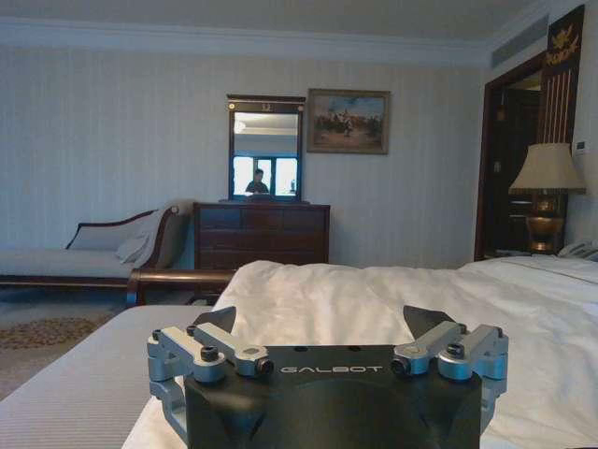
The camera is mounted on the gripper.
**Can you tell how far the spot at pixel x=61, y=392 is from the camera in metres? Roughly is fine.**
0.9 meters.

**How far is the spot at pixel x=179, y=83 from me, looking through this camera in metres? Roughly is fine.**
3.5 meters.

**How far is the spot at pixel x=71, y=44 from where the picture was taken in metres? Roughly is fine.**
3.4 meters.

**Straight-line distance, the spot at pixel x=247, y=194 to the spot at pixel x=61, y=392 in metres? Roughly is fine.**
2.8 meters.

**The spot at pixel x=179, y=83 and the spot at pixel x=304, y=173: distance in metres? Roughly is fine.**
1.4 meters.

**Depth reading at the spot at pixel x=331, y=29 in metres? Roughly is fine.**
3.4 meters.

**Is the spot at pixel x=304, y=173 more than 2.3 meters from where the picture was taken? Write 1 for yes and 0 for no.**
1

